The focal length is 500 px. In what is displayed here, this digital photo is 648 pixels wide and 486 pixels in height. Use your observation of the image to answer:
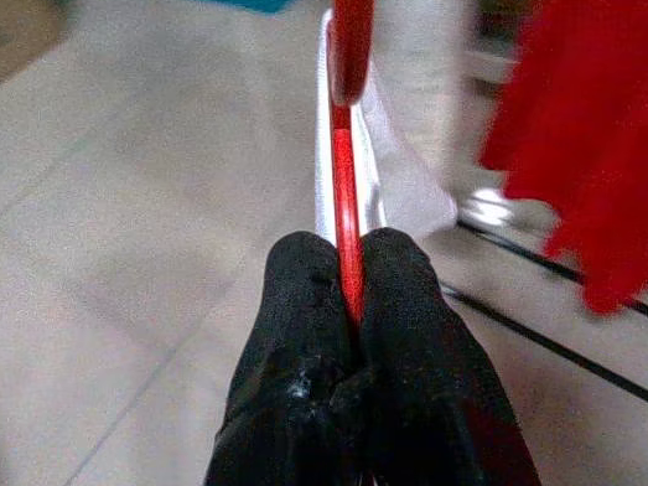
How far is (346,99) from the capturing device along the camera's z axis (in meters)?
0.079

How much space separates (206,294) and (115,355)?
0.599 feet

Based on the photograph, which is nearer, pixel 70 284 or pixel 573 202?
pixel 573 202

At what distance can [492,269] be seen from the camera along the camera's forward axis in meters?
0.932

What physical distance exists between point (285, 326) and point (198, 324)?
2.826ft

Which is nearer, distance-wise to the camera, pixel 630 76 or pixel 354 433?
pixel 354 433

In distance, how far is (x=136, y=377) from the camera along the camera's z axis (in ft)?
2.772

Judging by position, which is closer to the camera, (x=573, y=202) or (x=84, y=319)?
(x=573, y=202)

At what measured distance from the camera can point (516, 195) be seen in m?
0.663

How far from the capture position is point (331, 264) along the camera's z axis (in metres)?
0.081

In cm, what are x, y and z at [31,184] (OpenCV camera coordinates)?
(-62.5, -12.7, 106.1)

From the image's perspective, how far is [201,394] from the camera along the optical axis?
82.8 cm

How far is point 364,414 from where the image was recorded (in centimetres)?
6.3

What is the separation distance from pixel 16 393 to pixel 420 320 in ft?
3.189

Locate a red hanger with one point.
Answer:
(347, 118)

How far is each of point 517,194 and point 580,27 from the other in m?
0.230

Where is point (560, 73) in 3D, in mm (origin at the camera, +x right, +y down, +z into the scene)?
(248, -177, 518)

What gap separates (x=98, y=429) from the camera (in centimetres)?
80.7
